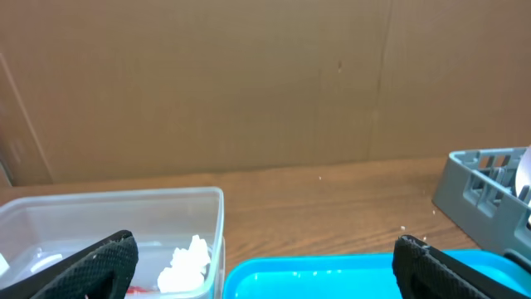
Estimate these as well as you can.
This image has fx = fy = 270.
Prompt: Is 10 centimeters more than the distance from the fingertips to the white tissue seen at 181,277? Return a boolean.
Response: false

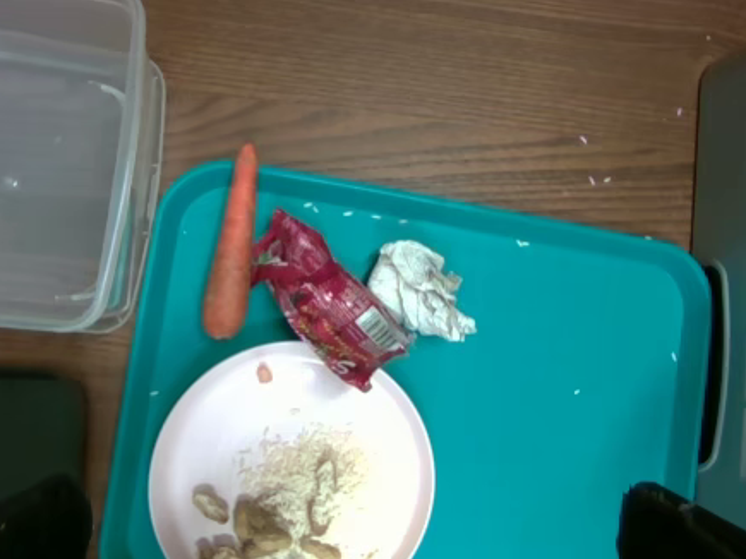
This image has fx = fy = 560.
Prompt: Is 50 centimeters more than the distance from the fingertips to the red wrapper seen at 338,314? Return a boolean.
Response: true

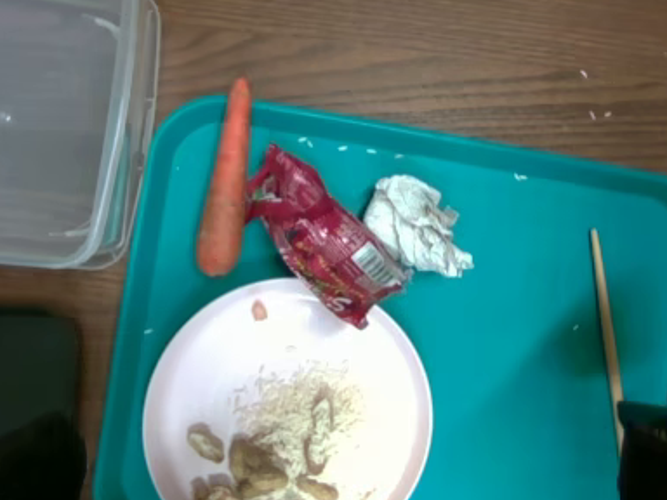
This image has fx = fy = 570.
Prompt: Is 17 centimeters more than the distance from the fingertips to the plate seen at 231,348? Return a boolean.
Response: false

